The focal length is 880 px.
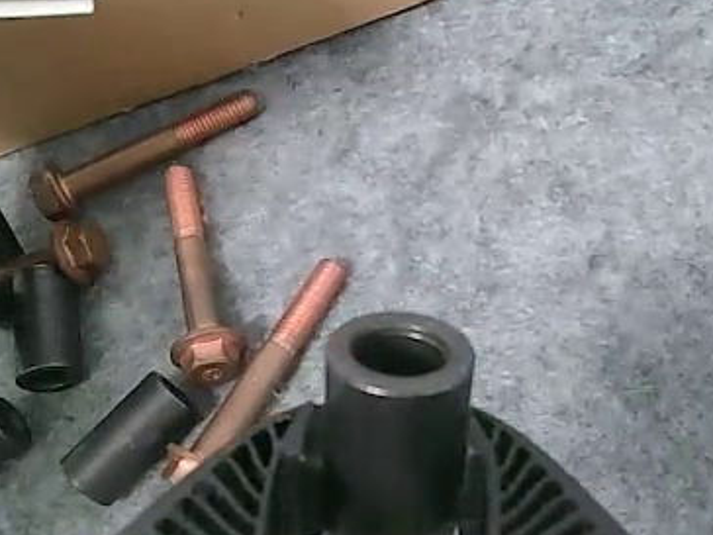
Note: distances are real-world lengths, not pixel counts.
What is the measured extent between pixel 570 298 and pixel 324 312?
2.75 inches

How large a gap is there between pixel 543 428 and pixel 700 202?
3.07 inches

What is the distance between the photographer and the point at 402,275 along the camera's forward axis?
0.256 meters

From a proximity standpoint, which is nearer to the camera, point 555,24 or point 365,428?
point 365,428

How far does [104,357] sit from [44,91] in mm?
90

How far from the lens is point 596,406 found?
224mm

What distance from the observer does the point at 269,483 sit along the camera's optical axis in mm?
112

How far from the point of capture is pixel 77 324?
26.8cm

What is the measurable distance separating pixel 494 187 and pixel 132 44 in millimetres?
122

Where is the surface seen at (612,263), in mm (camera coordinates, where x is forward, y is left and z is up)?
(239, -71, 1)

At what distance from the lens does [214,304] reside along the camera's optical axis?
26.0cm

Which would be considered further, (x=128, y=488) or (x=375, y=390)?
(x=128, y=488)

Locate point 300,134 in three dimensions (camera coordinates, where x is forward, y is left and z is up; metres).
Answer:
(0.289, 0.018, 0.043)

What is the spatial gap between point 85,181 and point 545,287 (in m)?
0.149

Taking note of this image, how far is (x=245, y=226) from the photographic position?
0.279 meters

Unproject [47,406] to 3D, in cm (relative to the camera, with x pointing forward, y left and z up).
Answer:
(27.0, 9.0, -4.1)

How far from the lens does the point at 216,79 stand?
309mm

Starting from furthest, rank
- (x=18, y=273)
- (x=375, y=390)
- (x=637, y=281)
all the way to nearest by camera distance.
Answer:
(x=18, y=273) → (x=637, y=281) → (x=375, y=390)

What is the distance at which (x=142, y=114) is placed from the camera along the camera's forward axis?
31.2cm

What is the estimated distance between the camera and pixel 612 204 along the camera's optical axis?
247 millimetres

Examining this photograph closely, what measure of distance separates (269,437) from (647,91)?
0.609 ft

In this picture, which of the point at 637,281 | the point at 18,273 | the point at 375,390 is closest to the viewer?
the point at 375,390

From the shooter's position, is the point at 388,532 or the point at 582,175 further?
the point at 582,175
